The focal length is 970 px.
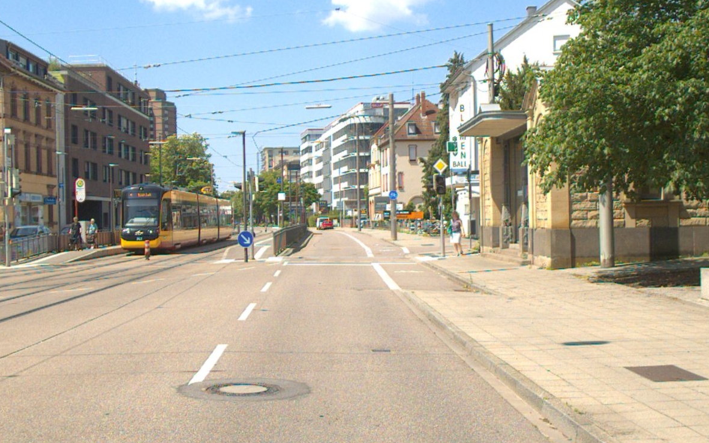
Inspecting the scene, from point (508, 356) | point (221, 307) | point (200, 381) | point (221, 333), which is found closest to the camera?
point (200, 381)

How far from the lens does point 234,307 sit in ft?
57.3

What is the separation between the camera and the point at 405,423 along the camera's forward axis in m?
7.62

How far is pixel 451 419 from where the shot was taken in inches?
302

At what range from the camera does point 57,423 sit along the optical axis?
298 inches

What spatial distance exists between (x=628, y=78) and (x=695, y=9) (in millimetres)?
2269

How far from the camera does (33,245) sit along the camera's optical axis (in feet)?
143

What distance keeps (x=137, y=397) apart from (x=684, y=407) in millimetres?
4622

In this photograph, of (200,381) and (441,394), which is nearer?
(441,394)

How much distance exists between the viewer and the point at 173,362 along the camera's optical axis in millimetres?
10809

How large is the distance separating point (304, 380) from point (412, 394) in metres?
1.26

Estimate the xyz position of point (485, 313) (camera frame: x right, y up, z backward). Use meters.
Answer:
(2.11, -1.41, -15.62)

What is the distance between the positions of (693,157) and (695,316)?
17.3ft

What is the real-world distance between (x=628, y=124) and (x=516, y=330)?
856 cm

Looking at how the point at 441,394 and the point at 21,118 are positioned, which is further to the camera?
the point at 21,118

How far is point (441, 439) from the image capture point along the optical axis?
699cm

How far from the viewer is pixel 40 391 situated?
9026 mm

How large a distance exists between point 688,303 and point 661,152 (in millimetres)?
4939

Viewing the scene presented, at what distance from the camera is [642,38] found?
64.3ft

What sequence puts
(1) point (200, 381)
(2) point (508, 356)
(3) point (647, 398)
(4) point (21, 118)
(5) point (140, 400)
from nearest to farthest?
(3) point (647, 398) → (5) point (140, 400) → (1) point (200, 381) → (2) point (508, 356) → (4) point (21, 118)

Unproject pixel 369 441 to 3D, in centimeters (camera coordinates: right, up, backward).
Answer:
(11, -150, -695)

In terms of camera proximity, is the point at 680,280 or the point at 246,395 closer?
the point at 246,395

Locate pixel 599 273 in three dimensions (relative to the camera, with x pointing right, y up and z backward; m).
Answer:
(5.86, -1.19, -23.35)
